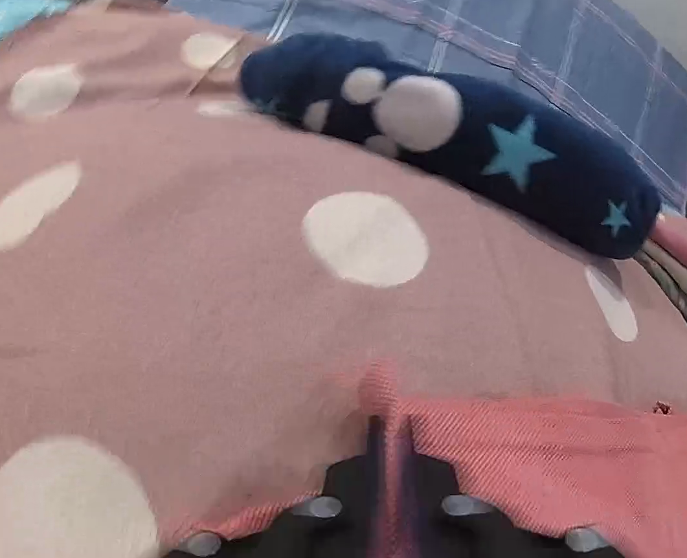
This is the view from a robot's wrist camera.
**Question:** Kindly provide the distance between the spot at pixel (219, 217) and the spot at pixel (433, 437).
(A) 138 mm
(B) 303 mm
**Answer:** (A)

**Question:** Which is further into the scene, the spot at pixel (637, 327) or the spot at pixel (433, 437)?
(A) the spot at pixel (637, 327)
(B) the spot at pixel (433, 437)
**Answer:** (A)

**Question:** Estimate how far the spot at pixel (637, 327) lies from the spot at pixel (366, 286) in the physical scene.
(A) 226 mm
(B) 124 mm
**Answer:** (A)

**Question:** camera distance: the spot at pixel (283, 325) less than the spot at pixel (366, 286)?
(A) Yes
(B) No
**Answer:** (A)

